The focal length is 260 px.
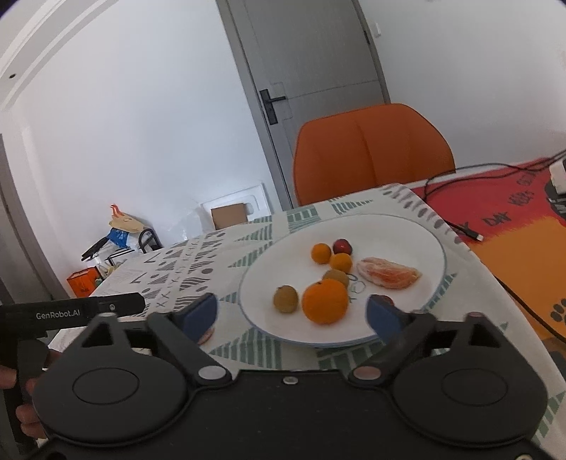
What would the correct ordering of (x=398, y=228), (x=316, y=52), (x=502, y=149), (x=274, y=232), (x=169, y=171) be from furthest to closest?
1. (x=169, y=171)
2. (x=316, y=52)
3. (x=502, y=149)
4. (x=274, y=232)
5. (x=398, y=228)

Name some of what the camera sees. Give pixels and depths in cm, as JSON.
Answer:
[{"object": "brownish-green fruit", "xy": [285, 299], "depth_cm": 24.7}, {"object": "dark red fruit", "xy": [342, 246], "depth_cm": 30.1}, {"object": "large orange", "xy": [324, 301], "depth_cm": 21.8}, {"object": "white plate", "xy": [407, 234], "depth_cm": 27.2}]

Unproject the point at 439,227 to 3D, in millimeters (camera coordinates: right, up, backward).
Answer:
(183, 8, -288)

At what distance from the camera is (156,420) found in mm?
37

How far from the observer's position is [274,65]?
54.52 inches

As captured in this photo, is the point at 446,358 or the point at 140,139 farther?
the point at 140,139

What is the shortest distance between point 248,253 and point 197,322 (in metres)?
0.303

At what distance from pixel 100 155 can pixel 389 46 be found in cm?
210.3

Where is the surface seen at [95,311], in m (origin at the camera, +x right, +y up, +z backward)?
(-0.148, -0.058, -0.154)

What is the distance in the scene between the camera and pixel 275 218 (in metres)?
0.511

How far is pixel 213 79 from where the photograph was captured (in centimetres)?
141.4

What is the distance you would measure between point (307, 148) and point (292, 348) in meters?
0.589

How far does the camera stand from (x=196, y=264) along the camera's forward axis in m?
0.420

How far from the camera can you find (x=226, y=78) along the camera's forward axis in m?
1.413

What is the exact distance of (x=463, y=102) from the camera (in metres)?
0.758

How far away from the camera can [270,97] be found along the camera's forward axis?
1469 millimetres

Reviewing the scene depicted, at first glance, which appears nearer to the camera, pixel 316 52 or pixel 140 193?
pixel 316 52

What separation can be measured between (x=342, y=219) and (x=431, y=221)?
118 millimetres
